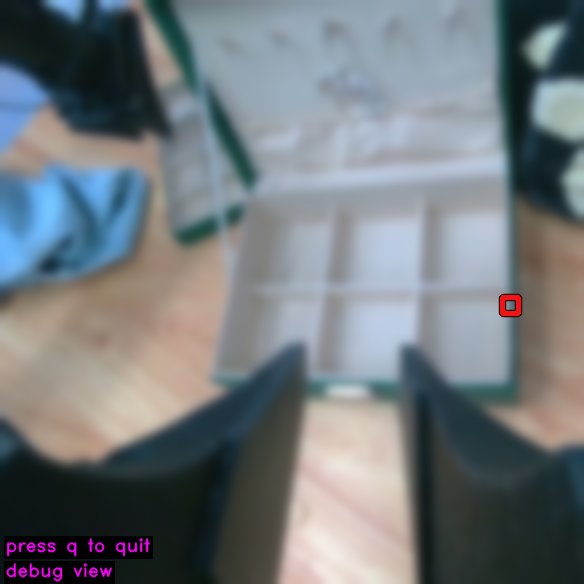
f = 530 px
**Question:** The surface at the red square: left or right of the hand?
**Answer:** right

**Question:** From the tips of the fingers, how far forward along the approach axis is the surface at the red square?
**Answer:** 5.5 inches

